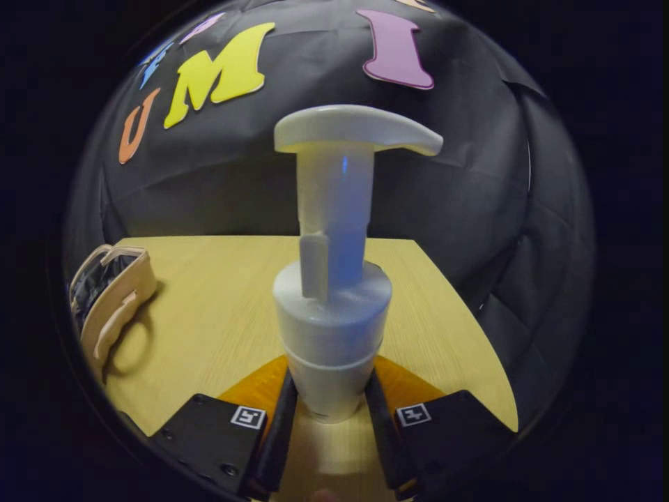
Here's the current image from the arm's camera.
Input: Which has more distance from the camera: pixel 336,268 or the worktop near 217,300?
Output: The worktop near 217,300.
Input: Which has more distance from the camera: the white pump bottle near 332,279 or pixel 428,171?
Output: Pixel 428,171.
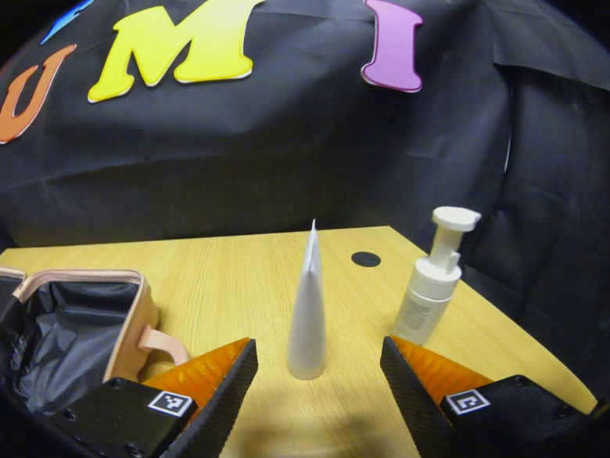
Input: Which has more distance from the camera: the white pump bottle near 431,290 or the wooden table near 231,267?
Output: The wooden table.
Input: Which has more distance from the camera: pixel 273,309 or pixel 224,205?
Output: Pixel 224,205.
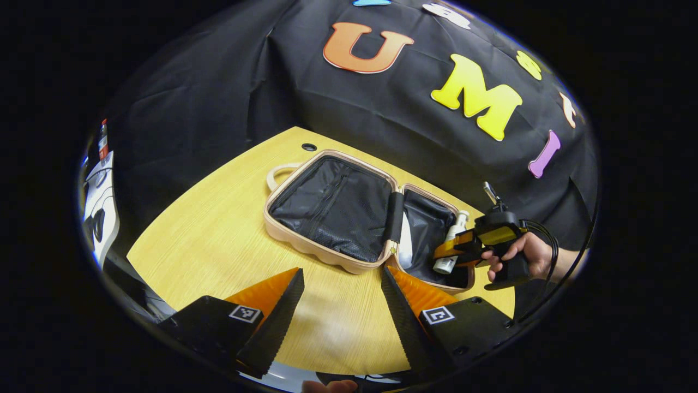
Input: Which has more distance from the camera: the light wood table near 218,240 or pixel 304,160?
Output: Pixel 304,160.
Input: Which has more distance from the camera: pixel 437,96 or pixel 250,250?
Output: Pixel 437,96.
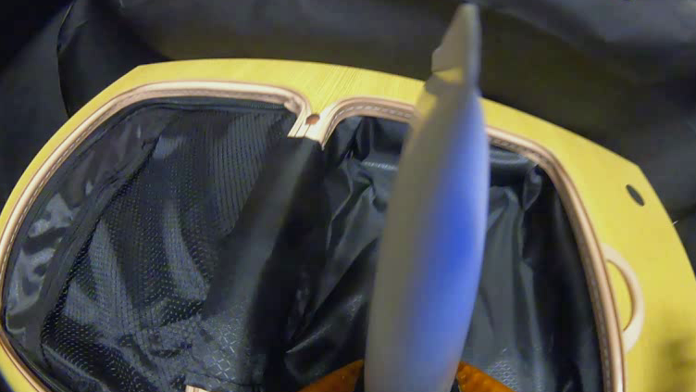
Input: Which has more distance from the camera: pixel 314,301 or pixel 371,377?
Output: Pixel 314,301.
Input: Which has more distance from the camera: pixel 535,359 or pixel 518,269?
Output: Pixel 518,269.
